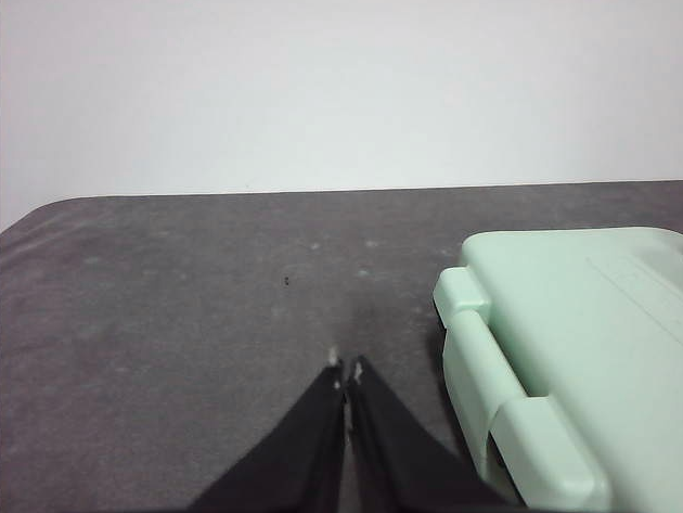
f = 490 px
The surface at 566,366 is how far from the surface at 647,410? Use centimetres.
3.6 cm

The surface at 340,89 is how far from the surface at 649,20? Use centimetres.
42.7 cm

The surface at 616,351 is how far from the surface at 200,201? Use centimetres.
58.8 cm

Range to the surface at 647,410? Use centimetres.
19.3 cm

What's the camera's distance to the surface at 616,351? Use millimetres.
227 mm

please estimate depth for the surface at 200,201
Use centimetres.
70.0 cm

